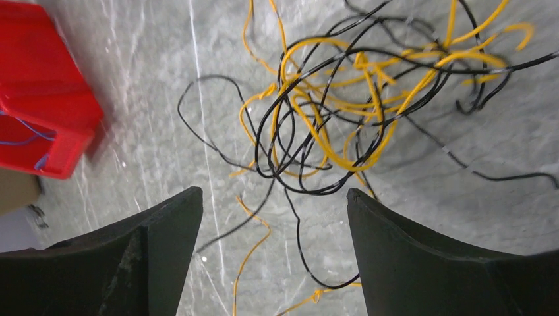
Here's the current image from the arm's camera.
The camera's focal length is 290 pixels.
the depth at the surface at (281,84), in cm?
18
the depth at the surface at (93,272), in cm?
6
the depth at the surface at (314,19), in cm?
16
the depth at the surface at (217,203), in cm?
25
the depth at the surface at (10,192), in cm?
46
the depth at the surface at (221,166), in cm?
24
